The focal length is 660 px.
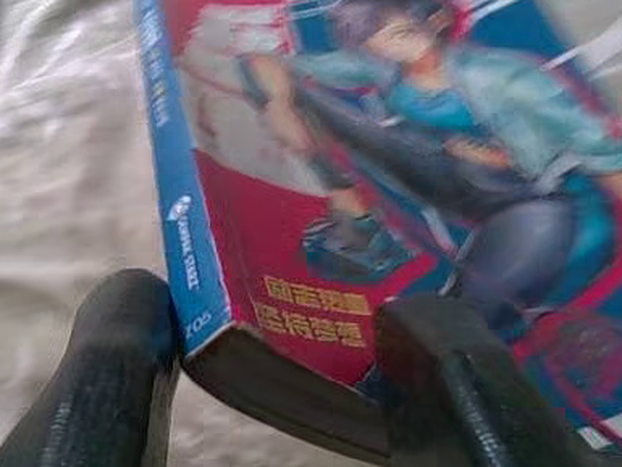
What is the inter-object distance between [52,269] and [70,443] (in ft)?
0.819

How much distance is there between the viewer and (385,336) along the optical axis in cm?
9.5

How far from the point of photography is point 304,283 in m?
0.127

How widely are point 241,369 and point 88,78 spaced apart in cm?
28.0

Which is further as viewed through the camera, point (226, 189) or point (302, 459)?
point (302, 459)

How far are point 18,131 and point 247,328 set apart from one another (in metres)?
0.293

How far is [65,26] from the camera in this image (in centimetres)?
36.0

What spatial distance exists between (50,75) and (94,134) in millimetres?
60

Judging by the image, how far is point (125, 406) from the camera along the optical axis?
6.2cm

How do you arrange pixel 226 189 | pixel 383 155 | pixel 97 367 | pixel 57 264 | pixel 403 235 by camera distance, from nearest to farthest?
pixel 97 367 → pixel 226 189 → pixel 403 235 → pixel 383 155 → pixel 57 264

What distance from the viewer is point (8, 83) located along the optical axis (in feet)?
1.170

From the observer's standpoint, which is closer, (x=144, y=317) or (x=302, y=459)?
(x=144, y=317)

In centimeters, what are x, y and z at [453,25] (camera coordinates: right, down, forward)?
(5.2, -7.7, 25.4)

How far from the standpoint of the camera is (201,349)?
92 millimetres

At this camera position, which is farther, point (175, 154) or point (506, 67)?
point (506, 67)

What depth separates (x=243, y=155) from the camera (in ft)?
0.488

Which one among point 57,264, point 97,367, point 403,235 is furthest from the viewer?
point 57,264

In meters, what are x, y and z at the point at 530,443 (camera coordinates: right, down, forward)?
(0.021, 0.020, 0.064)

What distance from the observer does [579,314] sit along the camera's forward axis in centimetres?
17.2

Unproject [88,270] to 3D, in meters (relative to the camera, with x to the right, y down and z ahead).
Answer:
(-0.099, 0.016, 0.280)

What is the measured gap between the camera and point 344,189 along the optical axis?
0.164 m

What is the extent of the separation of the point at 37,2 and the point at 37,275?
183mm
